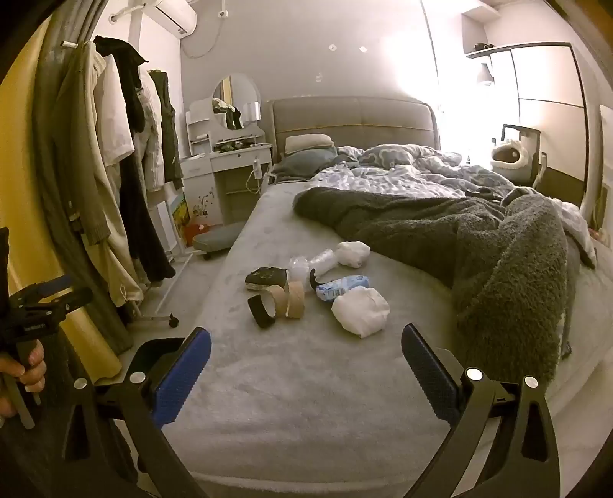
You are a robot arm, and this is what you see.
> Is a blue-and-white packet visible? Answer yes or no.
Yes.
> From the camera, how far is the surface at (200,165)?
Roughly 160.3 cm.
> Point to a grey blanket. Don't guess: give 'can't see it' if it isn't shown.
(498,268)
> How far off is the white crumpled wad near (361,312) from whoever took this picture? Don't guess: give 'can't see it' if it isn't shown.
Roughly 28.9 cm.
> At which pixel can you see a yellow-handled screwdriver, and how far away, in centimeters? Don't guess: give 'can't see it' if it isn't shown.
can't see it
